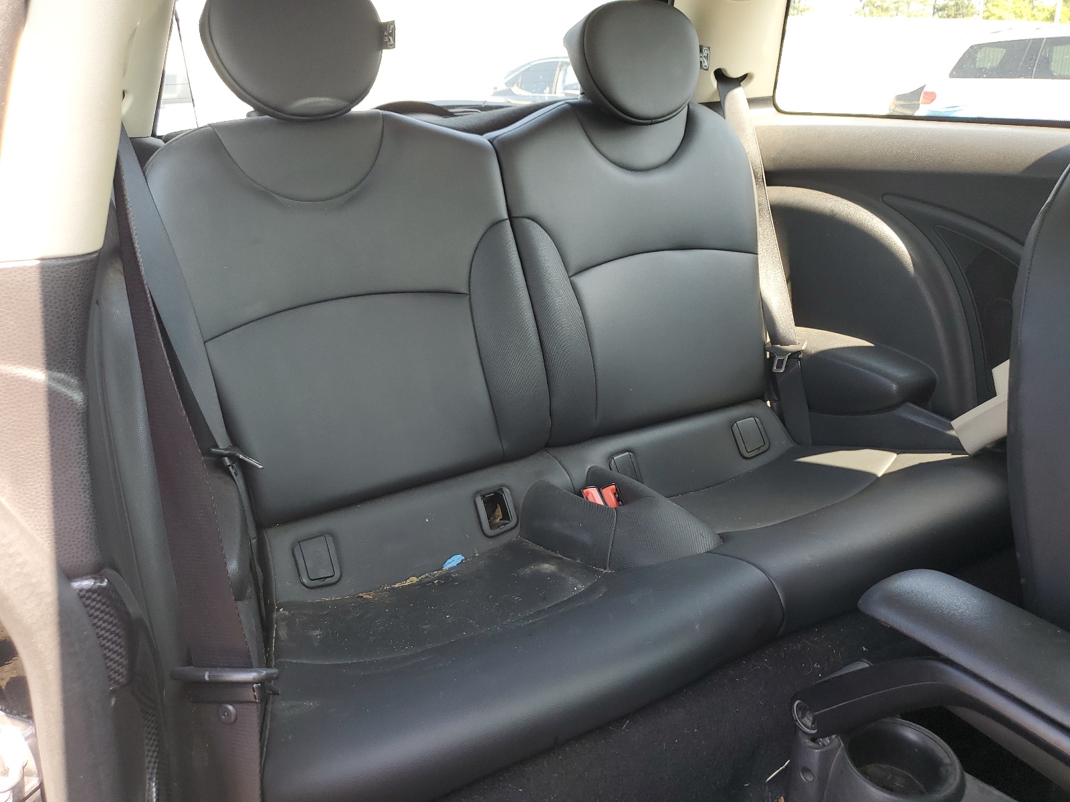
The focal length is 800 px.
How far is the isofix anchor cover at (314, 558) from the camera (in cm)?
111.7
